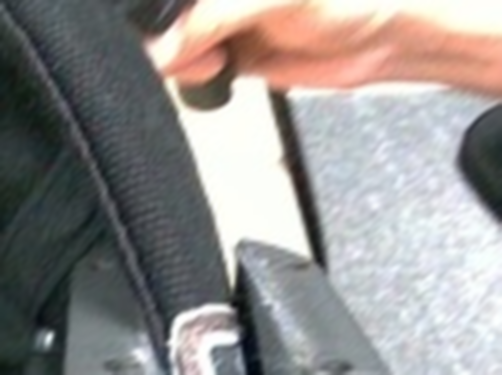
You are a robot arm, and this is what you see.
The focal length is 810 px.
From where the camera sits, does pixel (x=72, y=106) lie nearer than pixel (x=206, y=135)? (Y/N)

Y

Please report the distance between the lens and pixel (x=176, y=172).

about 3.5 in

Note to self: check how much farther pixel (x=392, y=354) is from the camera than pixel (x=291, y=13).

about 33.5 in

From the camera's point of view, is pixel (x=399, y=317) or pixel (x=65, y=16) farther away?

pixel (x=399, y=317)

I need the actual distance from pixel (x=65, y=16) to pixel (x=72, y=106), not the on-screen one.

about 0.4 in

